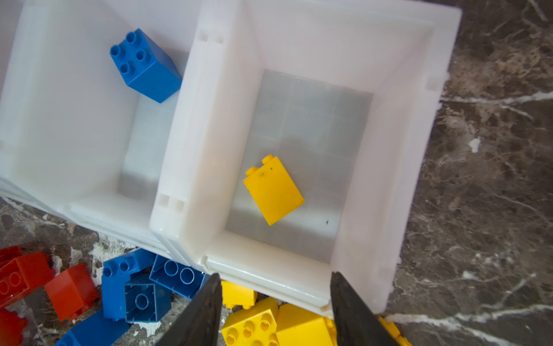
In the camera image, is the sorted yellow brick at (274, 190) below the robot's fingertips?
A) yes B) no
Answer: B)
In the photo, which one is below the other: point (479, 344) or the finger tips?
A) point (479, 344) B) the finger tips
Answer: A)
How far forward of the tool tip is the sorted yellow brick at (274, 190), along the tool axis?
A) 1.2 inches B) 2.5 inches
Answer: B)
